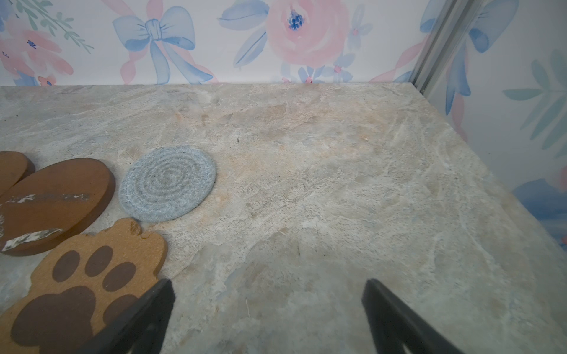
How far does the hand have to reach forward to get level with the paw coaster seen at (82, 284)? approx. 0.045 meters
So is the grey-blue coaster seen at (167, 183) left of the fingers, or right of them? left
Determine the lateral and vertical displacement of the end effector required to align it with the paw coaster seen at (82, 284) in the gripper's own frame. 0.146 meters left / 0.056 meters down
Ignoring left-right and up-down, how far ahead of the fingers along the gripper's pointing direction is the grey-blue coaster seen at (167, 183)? approx. 0.135 meters
